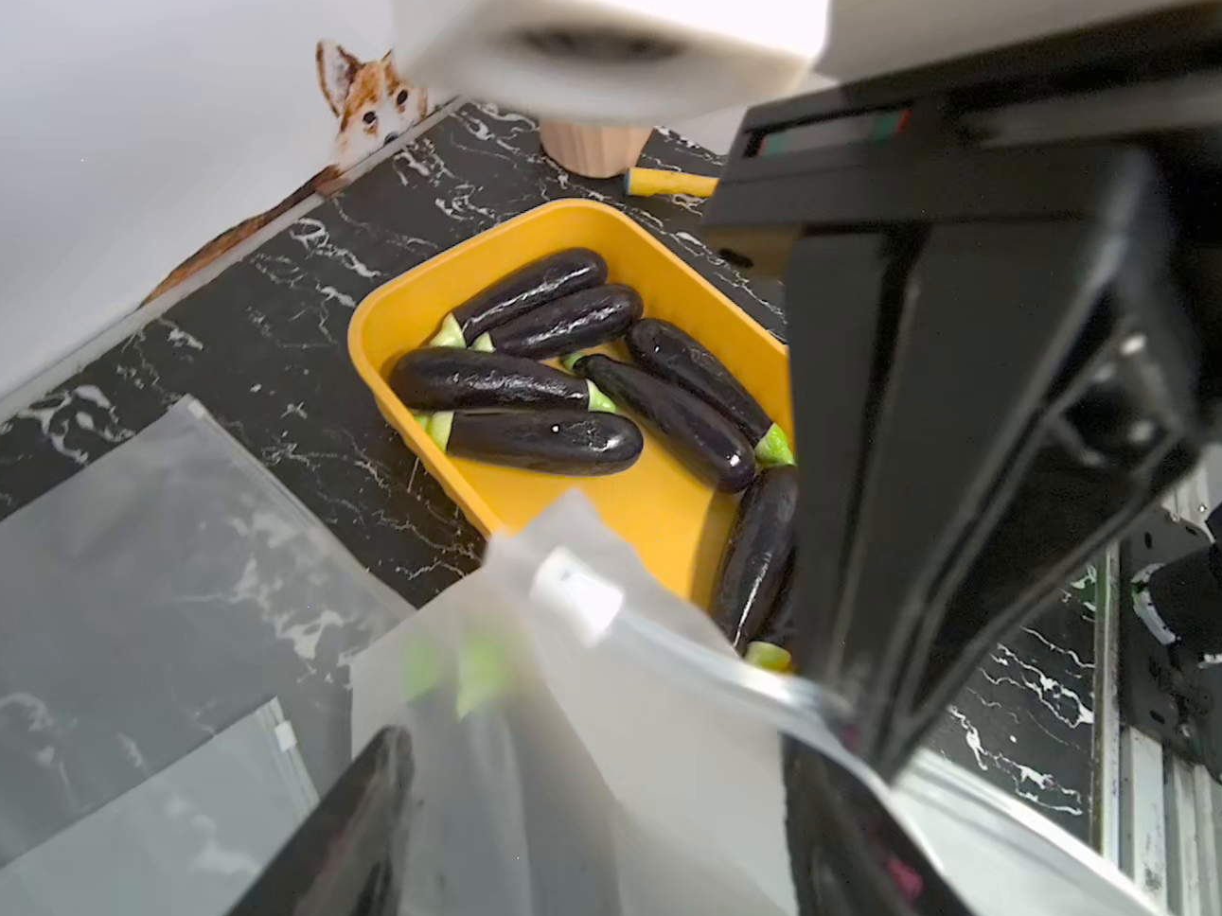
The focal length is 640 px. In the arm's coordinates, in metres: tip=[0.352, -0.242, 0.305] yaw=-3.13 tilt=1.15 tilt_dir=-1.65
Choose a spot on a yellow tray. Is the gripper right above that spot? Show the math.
Yellow tray: at (672, 518)
Where the gripper would land: (497, 882)
Error right in the image: about 0.100 m
Error up in the image: about 0.195 m
Image right, in the arm's axes = (cos(yaw), sin(yaw)) = (cos(-3.13), sin(-3.13)) = (-1.000, -0.012)
Image up, in the arm's axes = (-sin(yaw), cos(yaw)) = (0.012, -1.000)
Move = error right * image right + error up * image up = 0.100 * (-1.000, -0.012) + 0.195 * (0.012, -1.000) = (-0.098, -0.196) m
New position = tip + move = (0.352, -0.242) + (-0.098, -0.196) = (0.254, -0.438) m
Length of the move = sqrt((-0.098)^2 + (-0.196)^2) = 0.219 m
Lined up (within 0.02 m)? 0.219 >= 0.02, so no
